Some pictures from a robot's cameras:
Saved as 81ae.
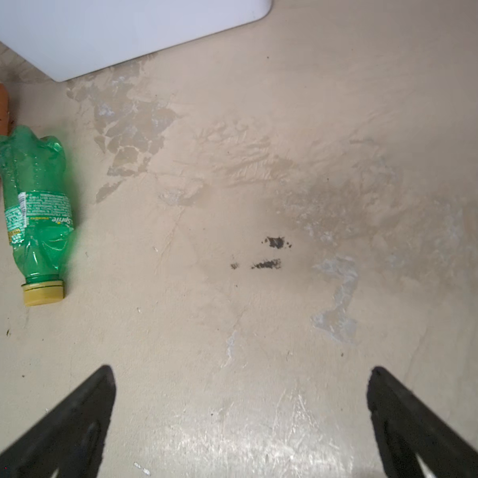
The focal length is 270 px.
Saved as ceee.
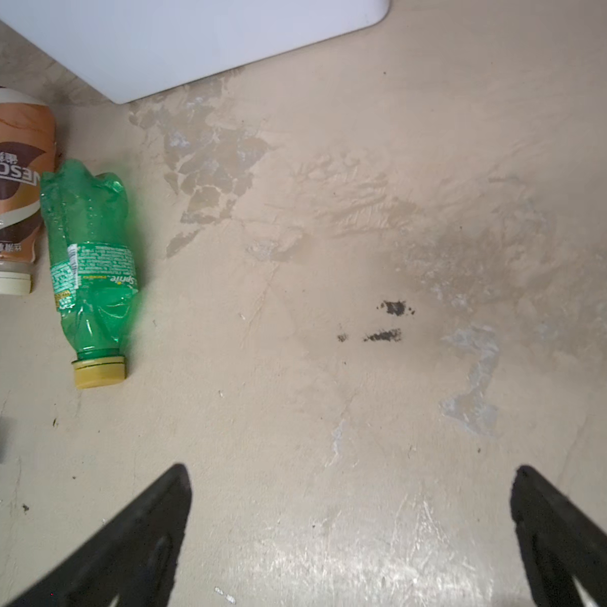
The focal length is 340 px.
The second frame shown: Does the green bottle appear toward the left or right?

Left.

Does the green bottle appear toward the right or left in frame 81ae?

Left.

